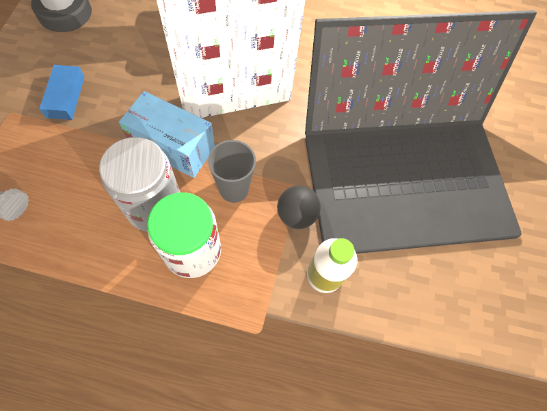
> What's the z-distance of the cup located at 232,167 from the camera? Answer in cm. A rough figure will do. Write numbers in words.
sixty-six centimetres
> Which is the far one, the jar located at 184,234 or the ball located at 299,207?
the ball
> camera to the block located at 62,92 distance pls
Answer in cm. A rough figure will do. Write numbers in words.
seventy centimetres
